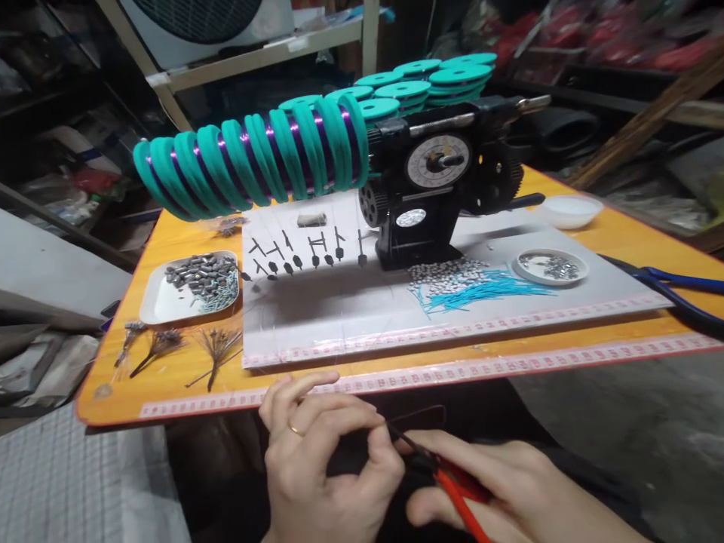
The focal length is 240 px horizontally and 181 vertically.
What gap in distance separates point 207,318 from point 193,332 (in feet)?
0.091

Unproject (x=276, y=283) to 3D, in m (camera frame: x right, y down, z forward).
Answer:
(-0.105, 0.020, 0.283)

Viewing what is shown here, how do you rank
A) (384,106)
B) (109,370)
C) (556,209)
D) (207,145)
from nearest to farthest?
(207,145)
(109,370)
(384,106)
(556,209)

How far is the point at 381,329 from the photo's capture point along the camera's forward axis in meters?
0.251

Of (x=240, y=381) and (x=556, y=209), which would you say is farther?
(x=556, y=209)

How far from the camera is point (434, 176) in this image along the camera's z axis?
0.216m

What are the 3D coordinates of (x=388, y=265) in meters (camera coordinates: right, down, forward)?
(0.028, -0.009, 0.303)

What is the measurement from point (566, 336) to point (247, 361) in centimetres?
29.6

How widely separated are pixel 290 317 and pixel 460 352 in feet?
0.548

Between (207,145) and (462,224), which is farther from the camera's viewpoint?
(462,224)

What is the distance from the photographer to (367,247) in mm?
328

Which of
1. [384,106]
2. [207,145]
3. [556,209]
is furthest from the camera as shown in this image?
[556,209]

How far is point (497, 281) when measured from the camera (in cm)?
29.5

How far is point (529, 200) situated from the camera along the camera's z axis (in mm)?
312

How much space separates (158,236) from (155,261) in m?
0.090

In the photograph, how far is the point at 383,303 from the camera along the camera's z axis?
0.890ft

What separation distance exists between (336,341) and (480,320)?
5.39 inches

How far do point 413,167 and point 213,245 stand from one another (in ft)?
1.080

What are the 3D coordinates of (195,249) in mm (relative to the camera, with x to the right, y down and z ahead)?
(-280, -51, 352)

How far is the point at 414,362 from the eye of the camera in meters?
0.248

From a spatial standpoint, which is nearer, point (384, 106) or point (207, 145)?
point (207, 145)

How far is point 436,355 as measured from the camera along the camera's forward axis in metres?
0.254

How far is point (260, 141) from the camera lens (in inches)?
5.55
